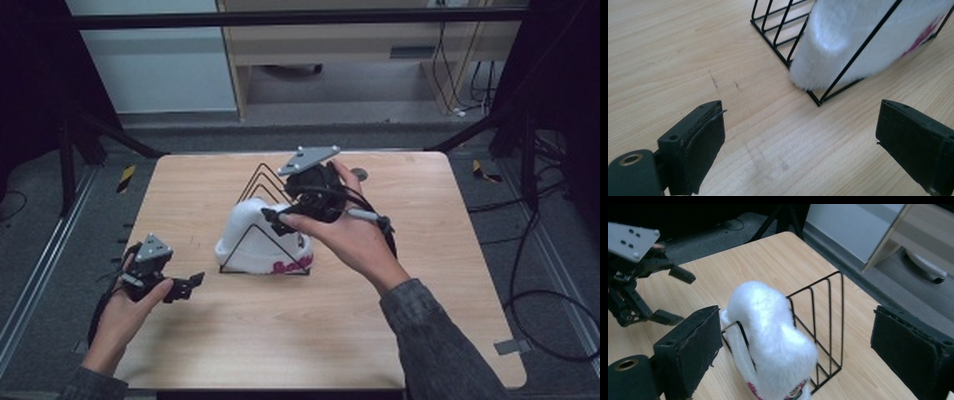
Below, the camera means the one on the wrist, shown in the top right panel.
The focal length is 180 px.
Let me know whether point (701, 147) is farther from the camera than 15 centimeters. No
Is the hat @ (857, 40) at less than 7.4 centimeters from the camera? No
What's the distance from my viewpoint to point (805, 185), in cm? Maybe 14.9 centimeters.
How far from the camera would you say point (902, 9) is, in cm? It's roughly 14.7 centimeters from the lens.
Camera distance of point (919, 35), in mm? I'd say 192 millimeters.
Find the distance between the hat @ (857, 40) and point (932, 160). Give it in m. The distance is about 0.106 meters.
